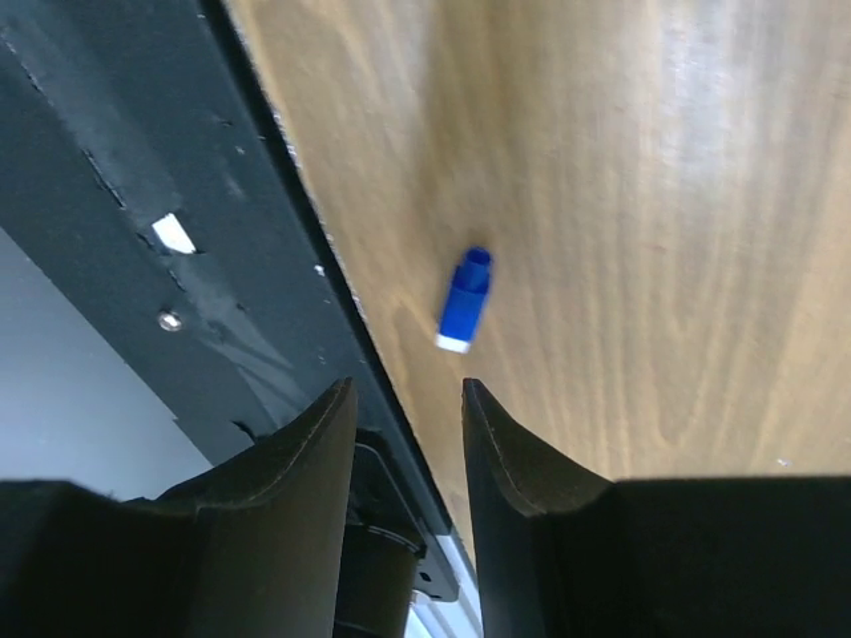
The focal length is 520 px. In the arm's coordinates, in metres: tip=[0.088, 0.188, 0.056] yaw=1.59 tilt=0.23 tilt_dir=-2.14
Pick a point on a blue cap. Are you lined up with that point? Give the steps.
Blue cap: pixel (471, 282)
Going straight down, the gripper lands at: (436, 288)
Gap right in the image ≈ 0.012 m
Gap up in the image ≈ 0.013 m
Image right, in the arm's axes = (cos(yaw), sin(yaw)) = (cos(1.59), sin(1.59)) = (-0.019, 1.000)
Image up, in the arm's axes = (-sin(yaw), cos(yaw)) = (-1.000, -0.019)
Move = gap right × image right + gap up × image up = 0.012 × (-0.019, 1.000) + 0.013 × (-1.000, -0.019) = (-0.013, 0.012) m
Target = tip + move = (0.088, 0.188) + (-0.013, 0.012) = (0.075, 0.200) m
Length of the move = √((-0.013)² + 0.012²) = 0.018 m
Lined up (within 0.02 m)? 0.018 < 0.02, so yes
